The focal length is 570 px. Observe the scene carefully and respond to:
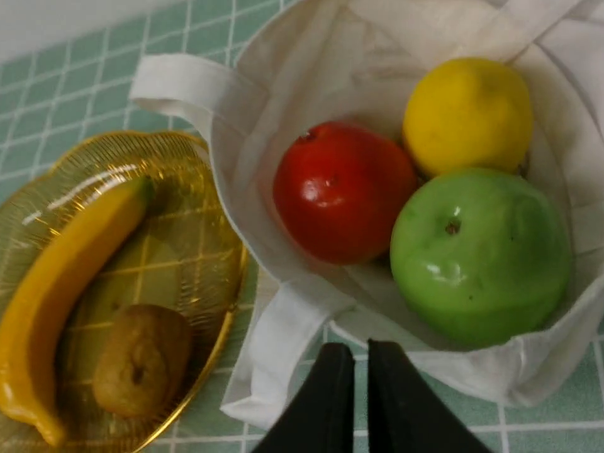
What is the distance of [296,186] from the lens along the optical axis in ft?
0.997

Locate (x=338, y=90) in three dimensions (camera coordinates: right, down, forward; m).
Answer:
(0.022, -0.082, 0.346)

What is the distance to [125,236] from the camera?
17.08 inches

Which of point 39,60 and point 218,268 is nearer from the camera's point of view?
point 218,268

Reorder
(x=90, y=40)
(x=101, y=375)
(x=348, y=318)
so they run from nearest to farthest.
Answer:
(x=348, y=318), (x=101, y=375), (x=90, y=40)

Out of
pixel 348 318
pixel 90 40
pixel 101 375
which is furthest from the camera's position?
pixel 90 40

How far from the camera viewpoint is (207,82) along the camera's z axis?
290 millimetres

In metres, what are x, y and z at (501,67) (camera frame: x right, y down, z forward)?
(0.112, -0.090, 0.317)

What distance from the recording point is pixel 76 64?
1.914 feet

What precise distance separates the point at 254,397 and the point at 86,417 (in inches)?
6.20

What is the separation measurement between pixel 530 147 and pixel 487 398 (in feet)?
0.519

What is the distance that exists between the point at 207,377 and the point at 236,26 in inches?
12.63

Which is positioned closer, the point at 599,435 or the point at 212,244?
the point at 599,435

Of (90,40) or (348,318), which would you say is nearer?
(348,318)

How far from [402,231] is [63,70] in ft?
1.461

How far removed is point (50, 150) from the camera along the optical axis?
527 millimetres

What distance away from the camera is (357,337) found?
256 mm

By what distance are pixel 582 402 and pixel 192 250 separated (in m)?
0.269

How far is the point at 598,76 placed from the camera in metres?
0.317

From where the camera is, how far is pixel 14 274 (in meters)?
0.464

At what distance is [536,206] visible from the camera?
10.47 inches

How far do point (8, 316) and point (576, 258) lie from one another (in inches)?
14.54

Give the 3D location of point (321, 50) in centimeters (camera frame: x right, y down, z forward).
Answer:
(1.1, -10.0, 32.7)
